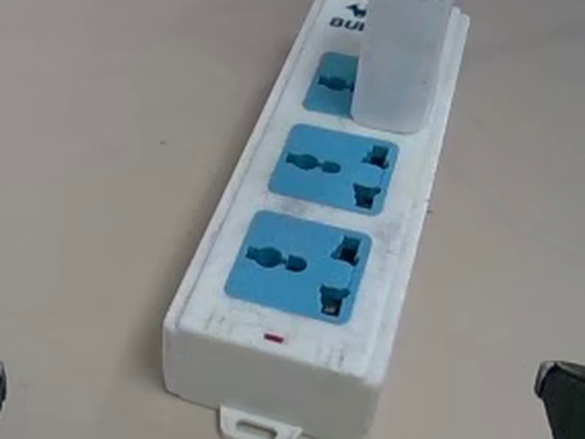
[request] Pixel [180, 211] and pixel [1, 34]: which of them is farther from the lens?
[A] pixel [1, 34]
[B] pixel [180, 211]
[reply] A
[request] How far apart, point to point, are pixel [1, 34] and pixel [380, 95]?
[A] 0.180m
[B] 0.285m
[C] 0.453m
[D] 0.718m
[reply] A
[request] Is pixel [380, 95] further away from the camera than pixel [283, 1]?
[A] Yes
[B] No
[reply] B
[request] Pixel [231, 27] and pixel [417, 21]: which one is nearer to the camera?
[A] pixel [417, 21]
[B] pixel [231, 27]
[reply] A
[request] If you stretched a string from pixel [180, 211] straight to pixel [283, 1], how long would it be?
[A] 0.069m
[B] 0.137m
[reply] B
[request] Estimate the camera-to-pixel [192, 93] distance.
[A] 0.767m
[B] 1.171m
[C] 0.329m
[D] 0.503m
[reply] C
